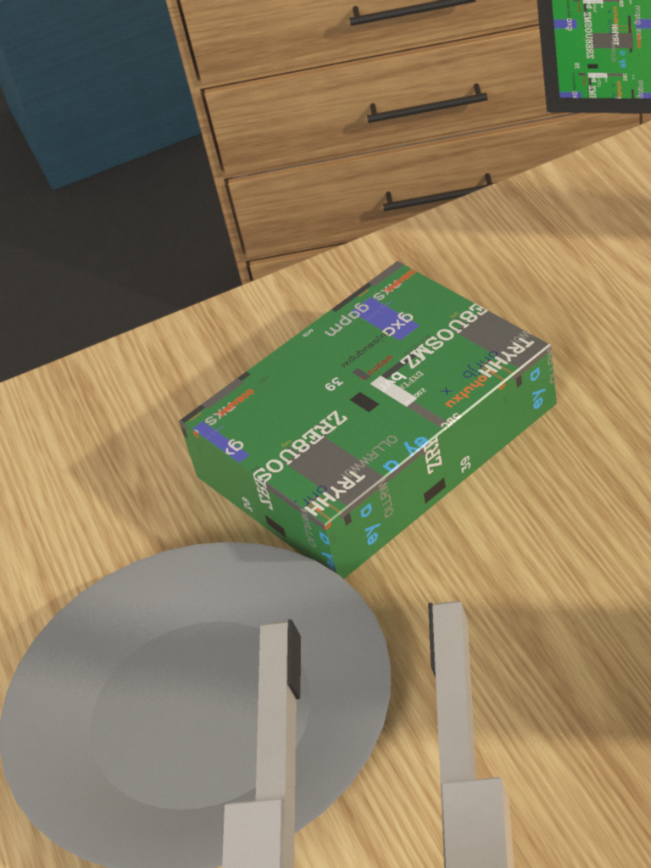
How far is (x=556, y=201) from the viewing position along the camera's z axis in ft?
3.631

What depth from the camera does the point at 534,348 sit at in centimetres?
93.5

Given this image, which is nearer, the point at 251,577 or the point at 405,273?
the point at 251,577

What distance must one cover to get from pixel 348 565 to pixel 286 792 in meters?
0.320

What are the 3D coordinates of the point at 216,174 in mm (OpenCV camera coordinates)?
(-151, -361, 2260)

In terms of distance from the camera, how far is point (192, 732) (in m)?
0.842

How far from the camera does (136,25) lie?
2706mm

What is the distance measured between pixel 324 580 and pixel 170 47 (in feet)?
6.664

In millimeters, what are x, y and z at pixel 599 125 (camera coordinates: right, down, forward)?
(377, -425, 2239)

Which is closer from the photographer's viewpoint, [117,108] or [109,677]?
[109,677]

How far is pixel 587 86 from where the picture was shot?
974 mm

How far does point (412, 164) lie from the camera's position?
2260 millimetres

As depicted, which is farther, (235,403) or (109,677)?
(235,403)

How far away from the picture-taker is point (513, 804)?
0.785 meters

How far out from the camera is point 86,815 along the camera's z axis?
0.807m

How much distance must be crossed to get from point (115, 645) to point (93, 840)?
126mm

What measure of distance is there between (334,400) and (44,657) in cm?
21.7
